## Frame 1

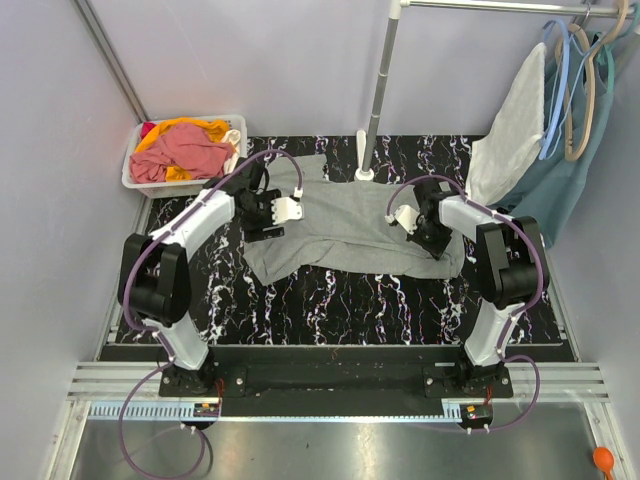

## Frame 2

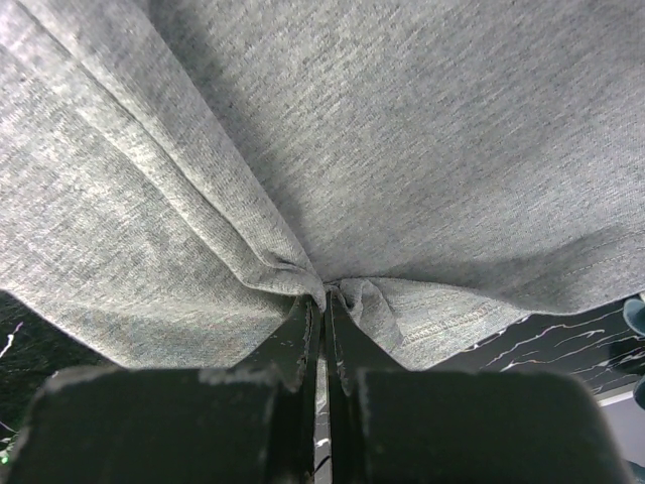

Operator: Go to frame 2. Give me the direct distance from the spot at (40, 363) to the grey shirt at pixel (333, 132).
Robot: 154 millimeters
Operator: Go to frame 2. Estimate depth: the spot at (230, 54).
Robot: 85 millimeters
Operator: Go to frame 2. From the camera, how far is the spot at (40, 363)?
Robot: 160 millimeters
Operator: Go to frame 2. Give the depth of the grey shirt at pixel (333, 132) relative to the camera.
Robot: 103 millimeters
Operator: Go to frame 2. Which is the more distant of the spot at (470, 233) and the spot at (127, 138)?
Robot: The spot at (470, 233)
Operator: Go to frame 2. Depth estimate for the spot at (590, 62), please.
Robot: 99 millimeters
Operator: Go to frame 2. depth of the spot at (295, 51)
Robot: 86 millimeters
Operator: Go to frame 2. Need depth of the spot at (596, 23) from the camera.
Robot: 92 millimeters
